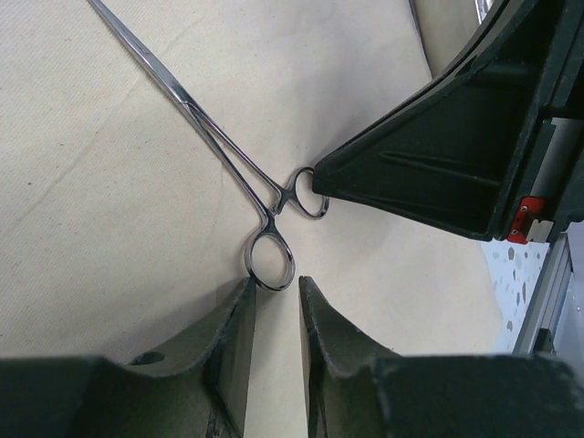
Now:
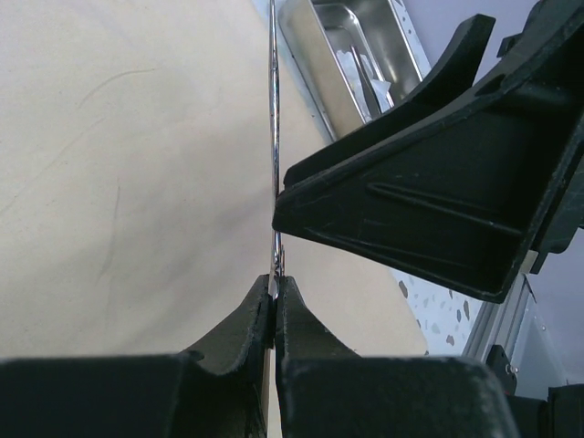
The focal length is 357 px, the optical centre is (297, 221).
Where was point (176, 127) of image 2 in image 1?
[274, 51]
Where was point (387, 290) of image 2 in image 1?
[468, 275]
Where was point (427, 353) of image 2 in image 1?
[492, 342]
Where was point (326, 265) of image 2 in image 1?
[420, 248]
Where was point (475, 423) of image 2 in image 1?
on the gripper
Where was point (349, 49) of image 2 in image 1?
out of view
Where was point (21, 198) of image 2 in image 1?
[67, 151]
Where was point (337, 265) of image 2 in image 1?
[429, 247]
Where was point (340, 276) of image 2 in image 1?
[432, 261]
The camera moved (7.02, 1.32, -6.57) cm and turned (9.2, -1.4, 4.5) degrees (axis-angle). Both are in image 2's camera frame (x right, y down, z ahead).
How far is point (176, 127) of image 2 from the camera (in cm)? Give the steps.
Same point in image 1: (274, 51)
Lens distortion: small
Corrected for the turn = (274, 51) rotated by (-9.2, 1.4, -4.5) degrees = (274, 119)
Disparity in x = 274 - 176 = 98 px
Pixels from centre = 274 - 297 = -23 px
Depth = (focal length * move right - pixels from centre * move ahead) / disparity = (357 * 7.02 - (-23) * (-6.57)) / 98 = (2506.14 - 151.11) / 98 = 2355.03 / 98 = 24.0 cm
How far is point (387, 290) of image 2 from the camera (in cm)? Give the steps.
Same point in image 1: (468, 275)
Lens distortion: small
Corrected for the turn = (468, 275) rotated by (-9.2, 1.4, -4.5) degrees = (491, 322)
Disparity in x = 491 - 387 = 104 px
Pixels from centre = 491 - 297 = 194 px
Depth = (focal length * move right - pixels from centre * move ahead) / disparity = (357 * 7.02 - 194 * (-6.57)) / 104 = (2506.14 - (-1274.58)) / 104 = 3780.72 / 104 = 36.4 cm
